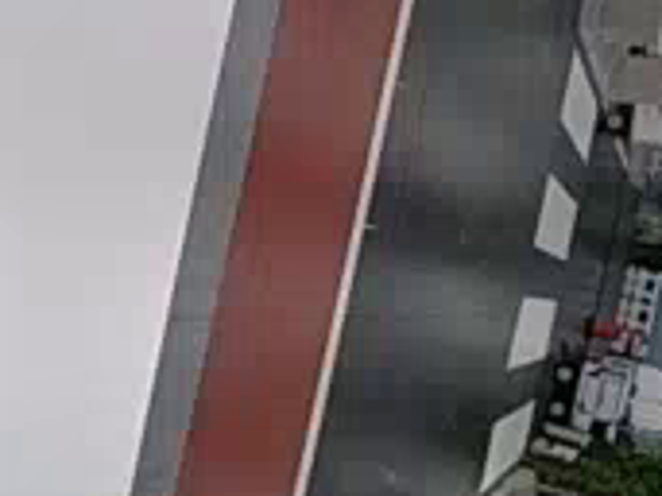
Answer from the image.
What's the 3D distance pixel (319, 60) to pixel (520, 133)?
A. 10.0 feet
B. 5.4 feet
A
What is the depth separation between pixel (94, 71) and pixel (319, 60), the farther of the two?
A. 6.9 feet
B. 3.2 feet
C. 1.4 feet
A
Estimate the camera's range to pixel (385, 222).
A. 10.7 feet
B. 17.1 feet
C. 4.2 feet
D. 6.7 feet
A
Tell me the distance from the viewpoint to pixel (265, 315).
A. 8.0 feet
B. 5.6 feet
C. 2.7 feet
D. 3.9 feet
A
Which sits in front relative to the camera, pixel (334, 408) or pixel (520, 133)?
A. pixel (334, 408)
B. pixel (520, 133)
A
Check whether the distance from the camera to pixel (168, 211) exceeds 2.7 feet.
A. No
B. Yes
A
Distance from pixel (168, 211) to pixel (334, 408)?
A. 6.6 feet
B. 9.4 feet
B
